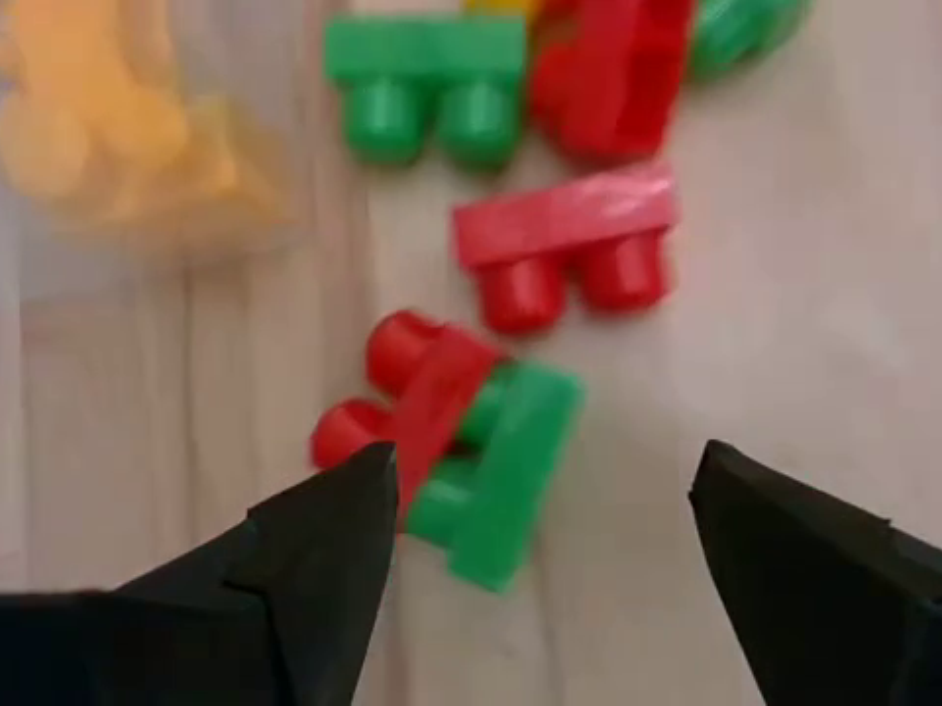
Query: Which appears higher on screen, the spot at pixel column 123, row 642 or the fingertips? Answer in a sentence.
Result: The fingertips are higher in the picture.
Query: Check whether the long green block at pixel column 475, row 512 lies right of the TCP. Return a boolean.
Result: false
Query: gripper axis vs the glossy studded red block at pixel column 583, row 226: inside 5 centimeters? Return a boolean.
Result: true
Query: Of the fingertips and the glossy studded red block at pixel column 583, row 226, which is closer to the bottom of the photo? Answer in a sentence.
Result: The fingertips are nearer the bottom of the photo than the glossy studded red block at pixel column 583, row 226.
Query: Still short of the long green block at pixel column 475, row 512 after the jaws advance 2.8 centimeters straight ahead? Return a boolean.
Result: true
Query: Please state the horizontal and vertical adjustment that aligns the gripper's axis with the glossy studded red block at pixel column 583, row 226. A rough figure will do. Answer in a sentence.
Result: It's 1 centimeter right and 3 centimeters up.
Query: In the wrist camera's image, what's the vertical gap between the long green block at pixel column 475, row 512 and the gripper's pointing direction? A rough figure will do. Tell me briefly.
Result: Looks like 4 centimeters down.
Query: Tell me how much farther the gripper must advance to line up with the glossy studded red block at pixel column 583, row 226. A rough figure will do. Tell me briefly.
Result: Still 8 centimeters.
